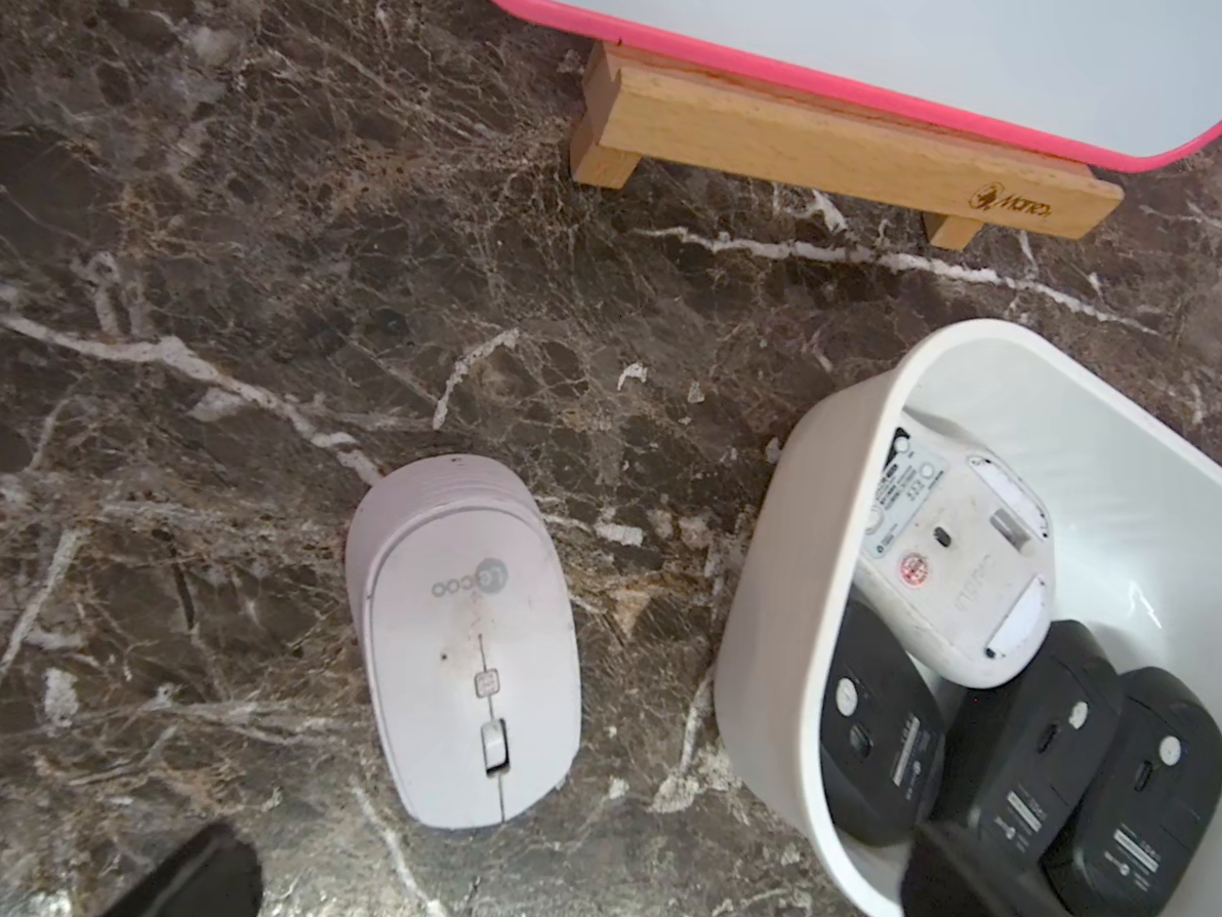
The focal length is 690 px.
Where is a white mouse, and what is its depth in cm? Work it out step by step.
Pixel: (462, 615)
Endpoints: (428, 460), (509, 819)
Size in the image = √((509 − 428)² + (819 − 460)²) = 368 px
True size ≈ 9.8 cm
Distance = focal length × true size ÷ size in the image = 690 × 9.8 ÷ 368 = 18.4 cm
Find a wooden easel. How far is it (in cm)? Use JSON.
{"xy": [675, 111], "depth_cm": 18.0}
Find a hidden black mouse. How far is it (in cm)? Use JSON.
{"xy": [880, 710], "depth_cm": 22.0}
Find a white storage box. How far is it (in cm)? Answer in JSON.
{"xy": [1200, 586], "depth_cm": 28.6}
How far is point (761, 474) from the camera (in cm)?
25.0
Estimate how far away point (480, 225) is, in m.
0.219
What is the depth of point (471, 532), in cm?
18.1
